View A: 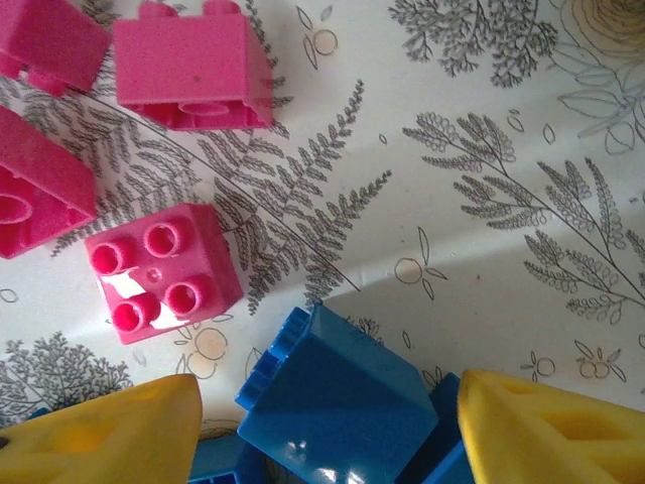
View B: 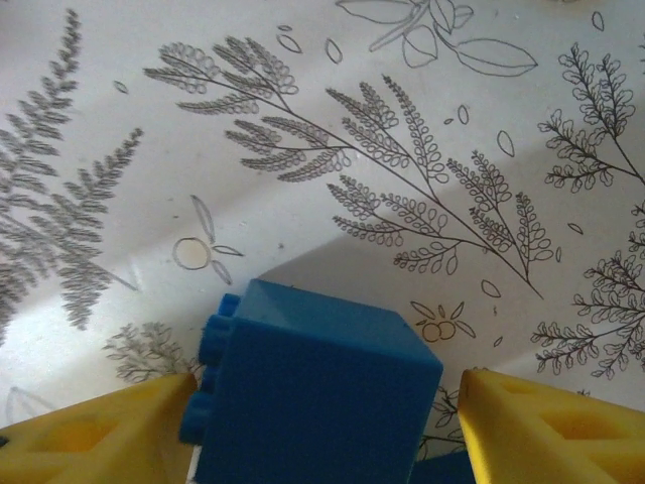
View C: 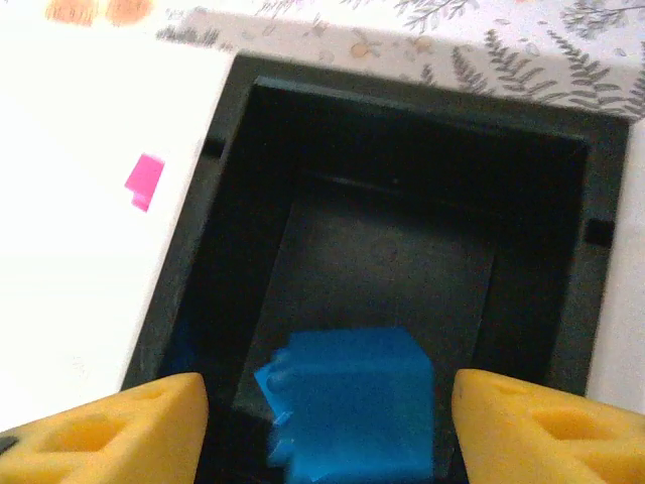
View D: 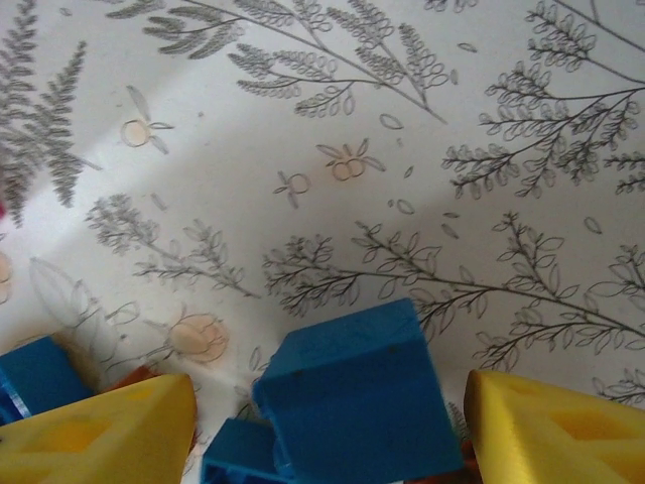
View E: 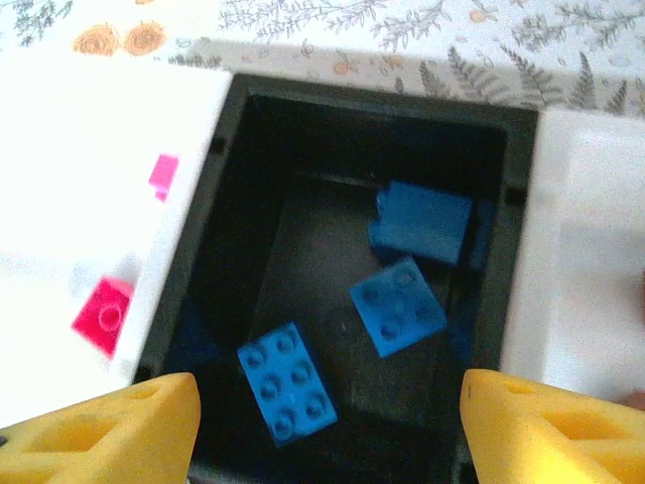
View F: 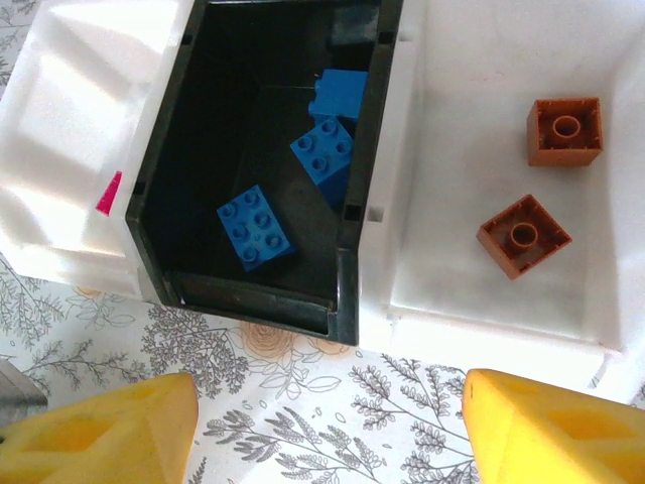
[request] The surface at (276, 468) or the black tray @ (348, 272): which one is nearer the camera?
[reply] The black tray @ (348, 272) is closest.
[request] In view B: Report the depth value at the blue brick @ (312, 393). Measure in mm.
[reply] Looks like 71mm.
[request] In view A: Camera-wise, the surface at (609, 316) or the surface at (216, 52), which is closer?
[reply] The surface at (216, 52) sits closer.
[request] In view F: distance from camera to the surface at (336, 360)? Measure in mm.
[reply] 233mm or so.
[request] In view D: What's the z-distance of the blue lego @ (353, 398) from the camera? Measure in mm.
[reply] I'd estimate 86mm.
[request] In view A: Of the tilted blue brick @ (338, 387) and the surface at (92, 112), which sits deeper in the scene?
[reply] The surface at (92, 112) is farther.
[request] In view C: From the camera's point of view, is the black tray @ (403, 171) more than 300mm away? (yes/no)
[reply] no
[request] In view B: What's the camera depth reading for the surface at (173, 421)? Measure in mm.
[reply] Somewhere near 78mm.
